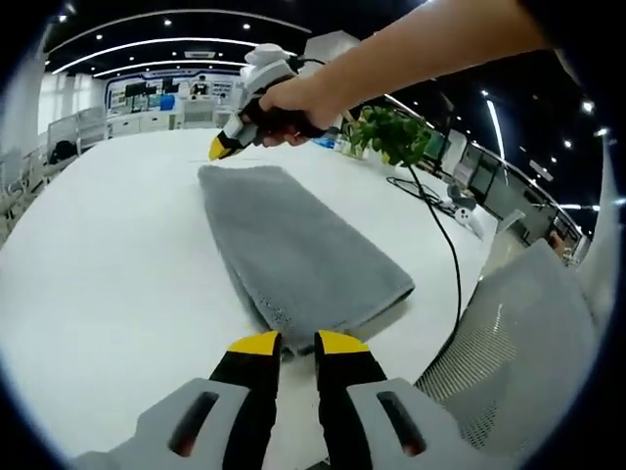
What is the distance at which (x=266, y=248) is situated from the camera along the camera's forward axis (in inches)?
8.86

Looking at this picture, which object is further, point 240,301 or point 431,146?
point 431,146

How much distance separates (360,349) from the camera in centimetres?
8.6

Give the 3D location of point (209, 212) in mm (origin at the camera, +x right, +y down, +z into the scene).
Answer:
(-136, -36, 263)

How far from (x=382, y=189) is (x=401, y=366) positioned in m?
0.539

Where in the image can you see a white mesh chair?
(518,333)

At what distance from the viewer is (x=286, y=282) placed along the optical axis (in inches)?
7.40

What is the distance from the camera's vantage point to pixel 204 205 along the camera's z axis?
0.924 ft

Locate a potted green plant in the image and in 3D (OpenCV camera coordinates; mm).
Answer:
(387,132), at (318, -422, 703)

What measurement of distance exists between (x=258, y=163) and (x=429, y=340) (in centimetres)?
52.3

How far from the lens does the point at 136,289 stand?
142 mm

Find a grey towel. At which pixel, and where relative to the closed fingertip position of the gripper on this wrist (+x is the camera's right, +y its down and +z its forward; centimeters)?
(294,250), offset (-1.2, -3.8, 10.7)

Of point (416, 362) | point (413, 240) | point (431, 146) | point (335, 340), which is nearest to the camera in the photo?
point (335, 340)

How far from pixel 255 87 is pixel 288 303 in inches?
10.12

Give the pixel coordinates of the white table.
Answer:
(107, 263)

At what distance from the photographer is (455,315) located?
0.709 feet

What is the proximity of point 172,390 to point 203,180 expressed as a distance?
1.062 feet

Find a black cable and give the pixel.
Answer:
(444, 235)

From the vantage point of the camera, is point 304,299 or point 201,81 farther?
point 201,81

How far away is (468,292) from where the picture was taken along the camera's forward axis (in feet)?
0.873

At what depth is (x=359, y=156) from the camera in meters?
0.914

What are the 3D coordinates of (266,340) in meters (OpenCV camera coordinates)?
(-0.021, 0.052, 0.095)
